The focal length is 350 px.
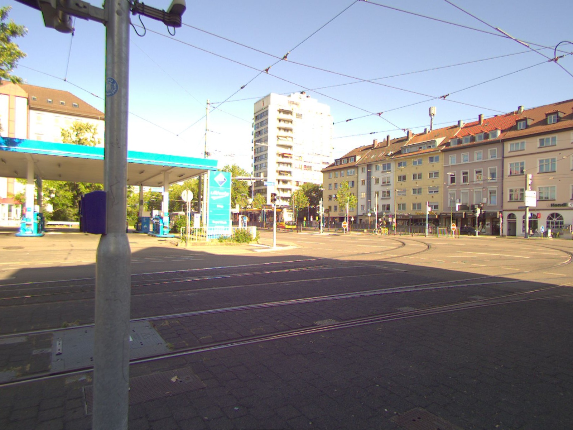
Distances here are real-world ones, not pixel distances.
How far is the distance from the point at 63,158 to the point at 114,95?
77.8 feet

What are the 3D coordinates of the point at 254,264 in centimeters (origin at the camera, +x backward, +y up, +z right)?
(-1028, -139, -94)

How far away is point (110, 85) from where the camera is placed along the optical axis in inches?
61.4

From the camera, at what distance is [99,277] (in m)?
7.55

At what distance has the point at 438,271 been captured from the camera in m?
9.66

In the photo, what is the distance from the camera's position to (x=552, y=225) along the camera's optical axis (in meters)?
51.3

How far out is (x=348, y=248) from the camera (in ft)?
56.3

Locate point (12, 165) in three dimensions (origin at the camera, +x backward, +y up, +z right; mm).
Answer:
(-24411, 3452, -19754)

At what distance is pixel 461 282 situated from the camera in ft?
26.2

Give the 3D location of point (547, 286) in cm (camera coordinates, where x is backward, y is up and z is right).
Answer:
(-783, -147, 555)

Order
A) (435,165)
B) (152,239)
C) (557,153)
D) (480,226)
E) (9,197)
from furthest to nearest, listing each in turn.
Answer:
1. (435,165)
2. (480,226)
3. (557,153)
4. (9,197)
5. (152,239)

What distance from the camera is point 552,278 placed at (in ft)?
28.9

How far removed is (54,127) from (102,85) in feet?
210

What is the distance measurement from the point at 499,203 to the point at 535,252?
46.2 m

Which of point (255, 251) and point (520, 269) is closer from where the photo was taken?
point (520, 269)

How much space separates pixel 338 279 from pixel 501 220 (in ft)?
191

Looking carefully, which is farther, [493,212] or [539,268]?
[493,212]

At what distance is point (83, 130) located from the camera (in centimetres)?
4972

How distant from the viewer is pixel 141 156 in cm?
2136

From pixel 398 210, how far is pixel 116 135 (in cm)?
7297

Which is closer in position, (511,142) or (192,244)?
(192,244)

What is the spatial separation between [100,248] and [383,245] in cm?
1356

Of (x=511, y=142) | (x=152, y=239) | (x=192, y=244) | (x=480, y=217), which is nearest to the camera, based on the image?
(x=192, y=244)
